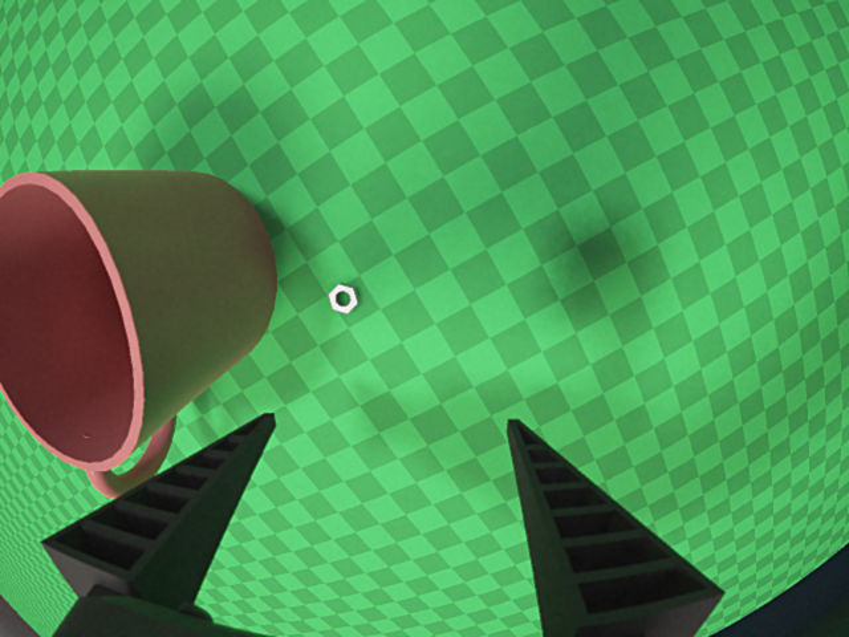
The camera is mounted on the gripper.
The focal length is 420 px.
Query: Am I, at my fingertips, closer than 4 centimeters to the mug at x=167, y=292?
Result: no
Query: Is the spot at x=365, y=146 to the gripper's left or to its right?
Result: left
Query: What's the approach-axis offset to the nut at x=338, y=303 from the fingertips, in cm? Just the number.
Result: 4.7
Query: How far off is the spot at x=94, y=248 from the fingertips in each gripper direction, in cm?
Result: left: 13.3; up: 5.1; forward: 3.5
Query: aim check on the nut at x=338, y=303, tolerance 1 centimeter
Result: no
